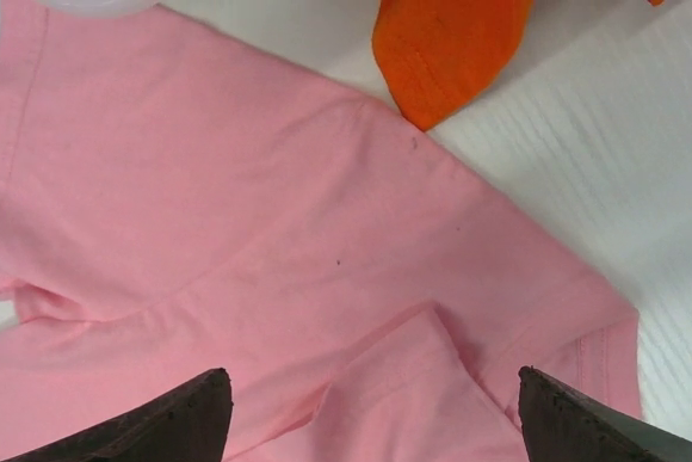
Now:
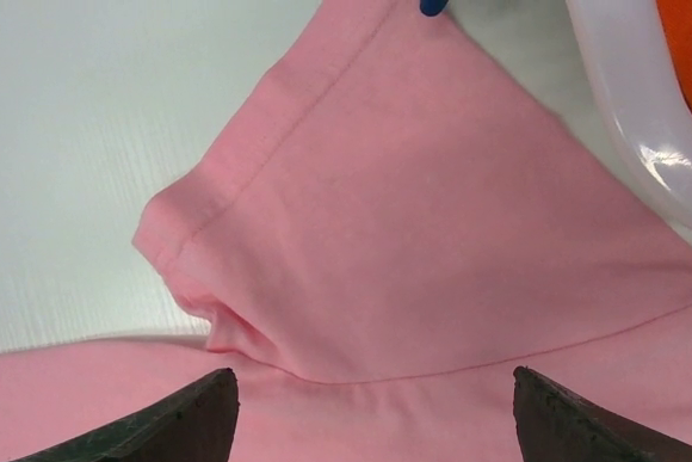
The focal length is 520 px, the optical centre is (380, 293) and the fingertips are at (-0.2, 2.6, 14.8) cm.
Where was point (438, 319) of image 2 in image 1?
[184, 229]
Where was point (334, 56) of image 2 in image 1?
[29, 44]
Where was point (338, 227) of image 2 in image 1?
[87, 184]
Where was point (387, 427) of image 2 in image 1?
[181, 339]
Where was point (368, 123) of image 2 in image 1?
[73, 88]
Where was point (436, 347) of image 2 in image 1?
[192, 254]
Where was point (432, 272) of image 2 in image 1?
[165, 192]
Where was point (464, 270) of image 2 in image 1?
[187, 179]
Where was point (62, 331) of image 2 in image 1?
out of view
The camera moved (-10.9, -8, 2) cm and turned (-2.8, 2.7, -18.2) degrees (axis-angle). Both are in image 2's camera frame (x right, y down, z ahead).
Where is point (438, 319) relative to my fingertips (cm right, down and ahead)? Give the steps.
Match in image 1: (184, 229)
Lens distortion: small
With the camera's turn undone = (184, 229) rotated by (2.8, -2.7, 18.2) degrees = (189, 138)
Shift in x = 189 - 438 = -249 px
Pixels from centre = 189 - 380 = -191 px
Depth = (focal length * move right - pixels from centre * move ahead) / shift = (520 * (-10.9) - (-191) * 2) / (-249) = (-5668 - (-382)) / (-249) = -5286 / (-249) = 21.2 cm
Right of the camera = (x - centre x) * depth / focal length = (438 - 380) * 21.2 / 520 = 2.4 cm
Down from the camera = (y - centre y) * depth / focal length = (319 - 293) * 21.2 / 520 = 1.1 cm
Offset = (right, down, depth) - fingertips = (2.4, 1.1, 21.2) - (-0.2, 2.6, 14.8) = (2.6, -1.5, 6.4) cm
Would the fingertips close on that exact spot? no
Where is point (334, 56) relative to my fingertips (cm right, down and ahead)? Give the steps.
Match in image 1: (29, 44)
Lens distortion: small
With the camera's turn undone = (29, 44) rotated by (2.8, -2.7, 18.2) degrees = (88, -104)
Shift in x = 88 - 334 = -246 px
Pixels from centre = 88 - 380 = -292 px
Depth = (focal length * move right - pixels from centre * move ahead) / shift = (520 * (-10.9) - (-292) * 2) / (-246) = (-5668 - (-584)) / (-246) = -5084 / (-246) = 20.7 cm
Right of the camera = (x - centre x) * depth / focal length = (334 - 380) * 20.7 / 520 = -1.8 cm
Down from the camera = (y - centre y) * depth / focal length = (56 - 293) * 20.7 / 520 = -9.4 cm
Offset = (right, down, depth) - fingertips = (-1.8, -9.4, 20.7) - (-0.2, 2.6, 14.8) = (-1.6, -12.0, 5.9) cm
Would the fingertips close on that exact spot? no
